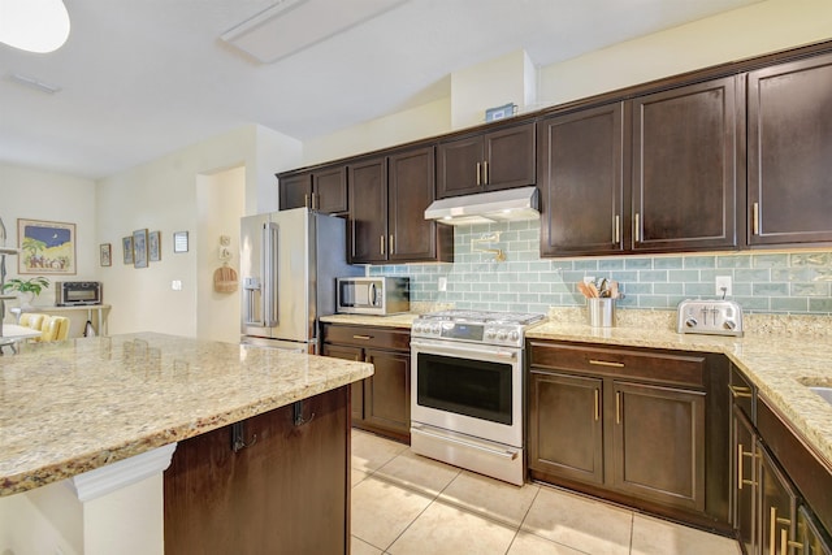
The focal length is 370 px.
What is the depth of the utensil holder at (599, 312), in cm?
236.5
